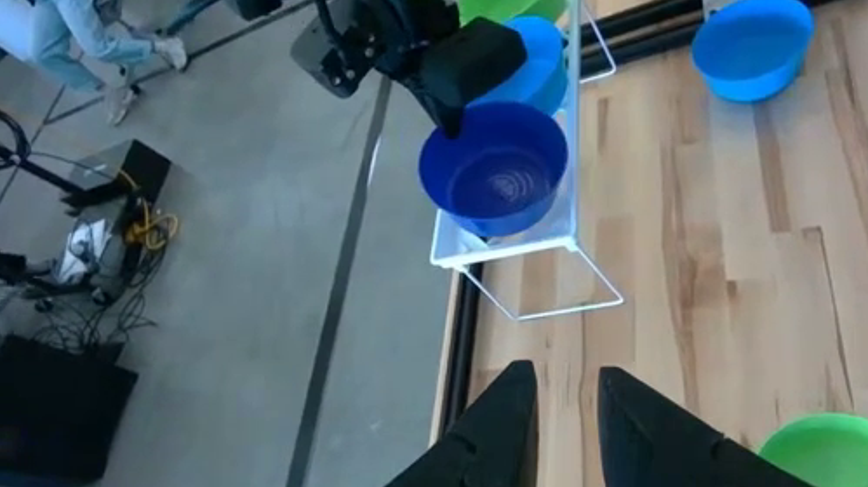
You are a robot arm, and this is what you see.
Poking the green bowl near x=834, y=449 so it moves toward the image's vertical centre line: left or right side?
right
To set a sponge in the opposite half of the image from the part of the green bowl near x=834, y=449, should the robot put it in the right or left half?
left
